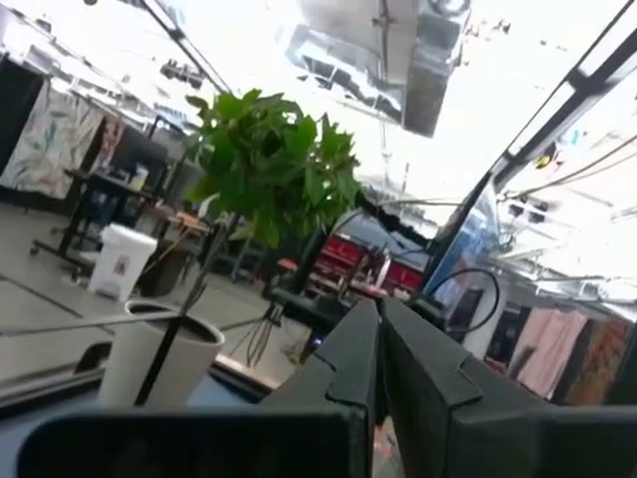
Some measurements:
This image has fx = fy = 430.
Please estimate how far the spot at pixel (540, 173) lies from the spot at pixel (116, 353).
1) 636 centimeters
2) 261 centimeters
3) 407 centimeters
-> 3) 407 centimeters
From where the camera sits, does the spot at pixel (116, 353) lie nearer than the spot at pixel (540, 173)?
1) No
2) Yes
-> 2) Yes
For my depth test, please say which of the spot at pixel (205, 324) and the spot at pixel (466, 150) is the farther object.
1) the spot at pixel (466, 150)
2) the spot at pixel (205, 324)
-> 1) the spot at pixel (466, 150)
Tell me which of the spot at pixel (580, 333) and the spot at pixel (12, 33) sits nearer to the lens.
1) the spot at pixel (580, 333)
2) the spot at pixel (12, 33)
-> 1) the spot at pixel (580, 333)
Between the spot at pixel (205, 324) and the spot at pixel (466, 150), what's the distance?
1) 400 centimeters
2) 186 centimeters
3) 86 centimeters
-> 1) 400 centimeters
Is the spot at pixel (324, 223) more distant from the camera than 26 centimeters?
1) No
2) Yes
-> 2) Yes
